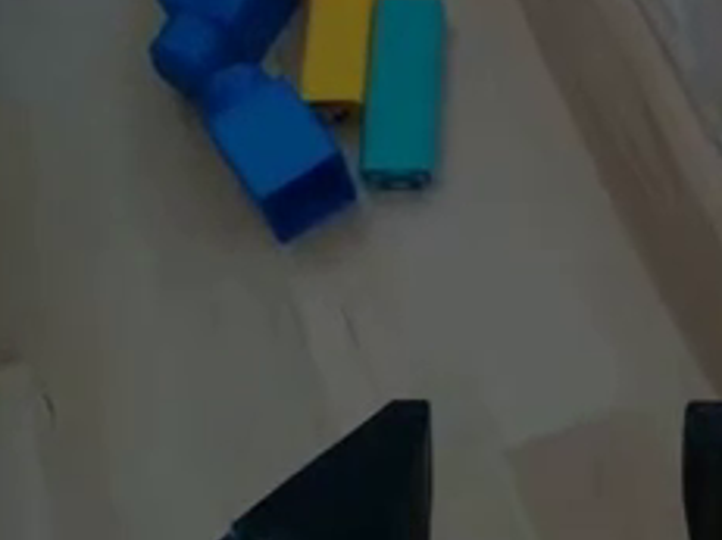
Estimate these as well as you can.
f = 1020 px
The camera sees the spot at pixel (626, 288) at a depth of 13 inches.
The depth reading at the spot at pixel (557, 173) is 14 inches.
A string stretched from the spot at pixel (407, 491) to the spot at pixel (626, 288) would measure 10 inches.
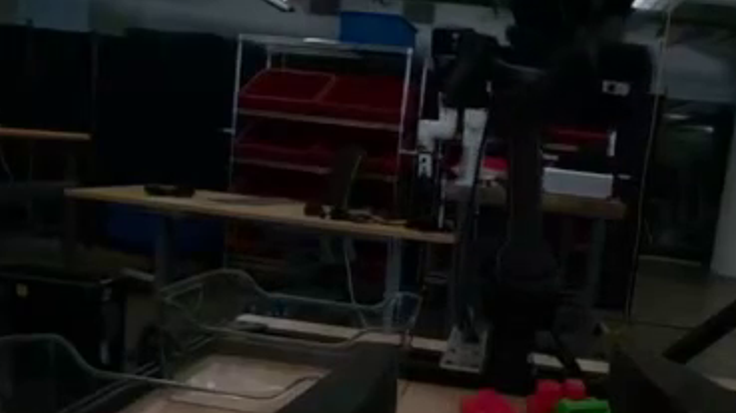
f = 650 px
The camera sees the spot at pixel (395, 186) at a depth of 135 inches.
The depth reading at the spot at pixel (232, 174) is 142 inches.
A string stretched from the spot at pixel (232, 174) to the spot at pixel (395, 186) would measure 35 inches.
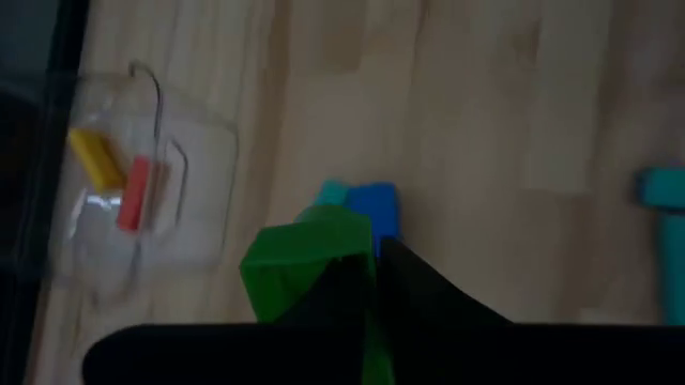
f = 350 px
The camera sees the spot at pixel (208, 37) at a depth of 14 inches.
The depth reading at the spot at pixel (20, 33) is 15 inches.
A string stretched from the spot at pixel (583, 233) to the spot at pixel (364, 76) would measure 8 inches.
